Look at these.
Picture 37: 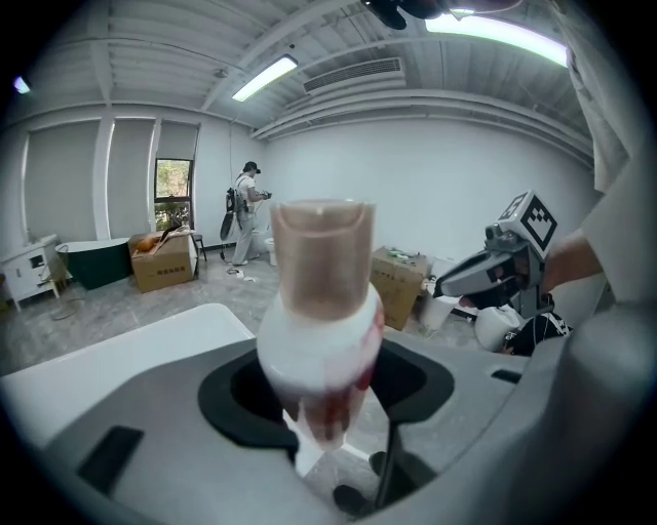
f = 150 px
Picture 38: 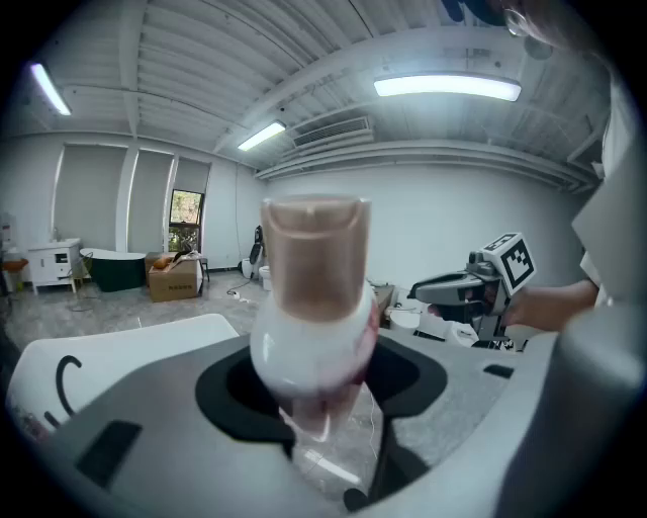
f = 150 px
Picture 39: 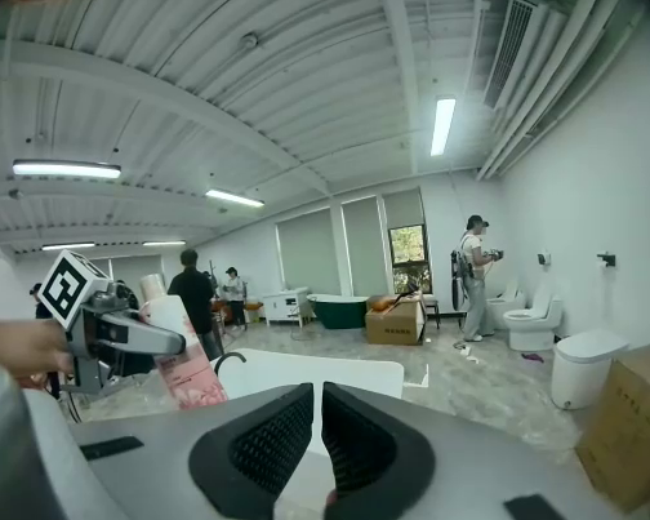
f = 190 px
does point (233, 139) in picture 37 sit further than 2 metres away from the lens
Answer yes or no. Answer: Yes.
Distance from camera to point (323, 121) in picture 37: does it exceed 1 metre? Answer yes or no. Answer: Yes.
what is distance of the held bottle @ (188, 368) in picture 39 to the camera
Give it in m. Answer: 0.18 metres.
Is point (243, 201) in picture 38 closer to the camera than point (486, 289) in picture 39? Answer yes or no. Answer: No.
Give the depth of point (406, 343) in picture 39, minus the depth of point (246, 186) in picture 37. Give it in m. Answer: 0.44 metres.
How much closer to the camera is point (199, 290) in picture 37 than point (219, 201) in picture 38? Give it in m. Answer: 1.70 metres.
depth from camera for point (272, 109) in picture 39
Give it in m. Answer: 1.83 metres.
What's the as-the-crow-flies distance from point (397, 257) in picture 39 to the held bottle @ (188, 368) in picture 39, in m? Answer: 4.28 metres.
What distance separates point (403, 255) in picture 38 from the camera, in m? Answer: 2.19 metres.
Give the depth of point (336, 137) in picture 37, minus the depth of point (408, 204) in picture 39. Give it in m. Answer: -1.66 metres.
